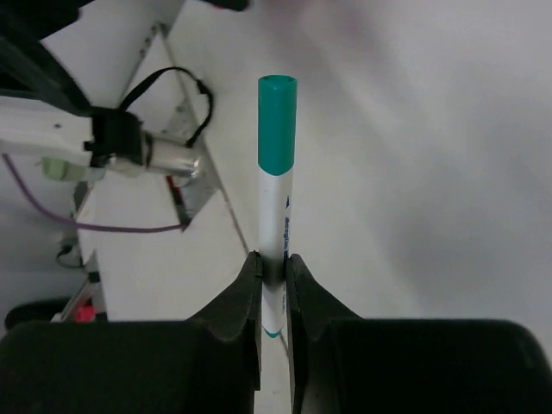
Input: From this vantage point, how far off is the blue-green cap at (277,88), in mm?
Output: 99 millimeters
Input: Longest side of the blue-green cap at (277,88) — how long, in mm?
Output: 31 millimeters
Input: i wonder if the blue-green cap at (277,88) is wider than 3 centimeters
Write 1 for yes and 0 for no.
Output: 0
